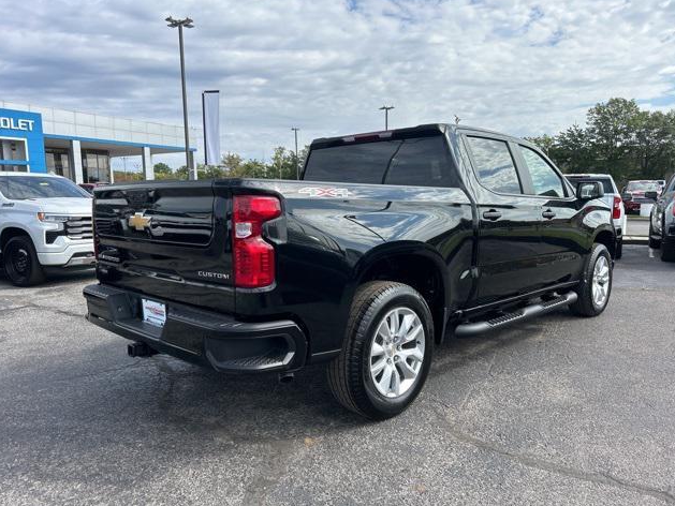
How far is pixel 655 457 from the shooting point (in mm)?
2800

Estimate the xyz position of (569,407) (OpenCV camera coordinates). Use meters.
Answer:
(1.49, 1.00, 3.43)

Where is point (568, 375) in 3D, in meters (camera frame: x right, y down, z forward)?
(1.74, 0.93, 4.03)

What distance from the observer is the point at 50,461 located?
9.28 ft

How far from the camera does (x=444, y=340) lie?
16.5ft

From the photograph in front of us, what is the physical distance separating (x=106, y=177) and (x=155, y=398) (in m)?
44.2

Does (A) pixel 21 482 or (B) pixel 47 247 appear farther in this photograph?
(B) pixel 47 247

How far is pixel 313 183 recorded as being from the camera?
9.72 ft

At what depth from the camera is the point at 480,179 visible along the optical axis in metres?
4.10

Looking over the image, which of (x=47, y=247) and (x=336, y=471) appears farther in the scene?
(x=47, y=247)

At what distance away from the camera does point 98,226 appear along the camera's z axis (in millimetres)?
3847

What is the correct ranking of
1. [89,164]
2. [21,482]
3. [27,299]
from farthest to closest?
1. [89,164]
2. [27,299]
3. [21,482]

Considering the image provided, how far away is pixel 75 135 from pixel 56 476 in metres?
34.7

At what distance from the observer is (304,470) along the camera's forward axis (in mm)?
2717

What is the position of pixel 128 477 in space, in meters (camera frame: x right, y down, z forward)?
(-1.04, 1.12, 2.66)

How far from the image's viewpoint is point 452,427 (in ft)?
10.5

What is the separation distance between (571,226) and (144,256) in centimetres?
390

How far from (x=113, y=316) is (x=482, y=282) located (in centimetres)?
260

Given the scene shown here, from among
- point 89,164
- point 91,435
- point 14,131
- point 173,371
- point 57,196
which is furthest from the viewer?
point 89,164

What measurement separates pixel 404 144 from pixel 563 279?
89.4 inches

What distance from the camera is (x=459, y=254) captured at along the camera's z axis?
12.3 ft

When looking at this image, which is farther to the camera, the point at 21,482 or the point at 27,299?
the point at 27,299

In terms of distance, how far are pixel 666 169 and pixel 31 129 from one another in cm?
4665
